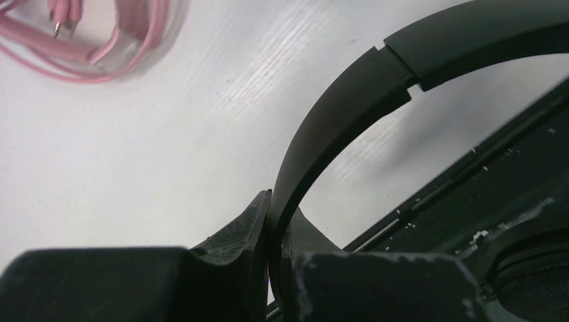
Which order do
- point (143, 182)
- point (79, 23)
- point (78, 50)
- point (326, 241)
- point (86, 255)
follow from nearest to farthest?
point (86, 255) → point (326, 241) → point (78, 50) → point (79, 23) → point (143, 182)

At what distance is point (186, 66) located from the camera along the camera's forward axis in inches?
10.83

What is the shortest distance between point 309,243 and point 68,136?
35.6 centimetres

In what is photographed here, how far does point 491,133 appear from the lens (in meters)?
0.26

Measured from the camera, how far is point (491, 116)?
25.1 centimetres

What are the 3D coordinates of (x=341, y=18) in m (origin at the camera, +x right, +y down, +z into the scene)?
(0.044, -0.122, 0.241)

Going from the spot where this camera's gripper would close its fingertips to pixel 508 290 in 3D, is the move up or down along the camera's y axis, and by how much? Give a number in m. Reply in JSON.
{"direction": "down", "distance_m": 0.044}

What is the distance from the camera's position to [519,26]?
0.06 metres

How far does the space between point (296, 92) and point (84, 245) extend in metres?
0.35

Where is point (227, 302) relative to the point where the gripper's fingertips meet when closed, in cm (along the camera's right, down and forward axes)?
(-0.7, 0.9, -9.5)

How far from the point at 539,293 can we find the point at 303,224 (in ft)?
0.40

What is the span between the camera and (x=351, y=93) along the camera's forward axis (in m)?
0.08

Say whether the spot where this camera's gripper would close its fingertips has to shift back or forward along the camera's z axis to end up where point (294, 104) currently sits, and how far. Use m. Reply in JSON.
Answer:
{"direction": "forward", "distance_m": 0.123}

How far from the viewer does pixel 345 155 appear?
0.28m

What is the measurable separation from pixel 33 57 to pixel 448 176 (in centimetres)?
41.8

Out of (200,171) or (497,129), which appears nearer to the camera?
(497,129)

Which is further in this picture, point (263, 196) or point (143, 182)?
point (143, 182)

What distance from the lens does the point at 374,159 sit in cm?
28.0

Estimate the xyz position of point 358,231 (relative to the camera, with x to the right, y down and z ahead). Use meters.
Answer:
(0.075, 0.072, 0.311)

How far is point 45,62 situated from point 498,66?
1.340ft

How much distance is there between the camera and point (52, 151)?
335 mm

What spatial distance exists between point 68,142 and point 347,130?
0.37 metres

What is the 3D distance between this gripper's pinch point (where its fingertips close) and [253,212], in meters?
0.04

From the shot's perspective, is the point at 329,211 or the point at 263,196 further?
the point at 329,211

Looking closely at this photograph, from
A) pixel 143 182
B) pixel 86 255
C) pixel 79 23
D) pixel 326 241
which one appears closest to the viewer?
pixel 86 255

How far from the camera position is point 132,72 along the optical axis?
0.29 metres

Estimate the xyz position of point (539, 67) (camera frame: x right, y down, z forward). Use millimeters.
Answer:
(202, -78, 232)
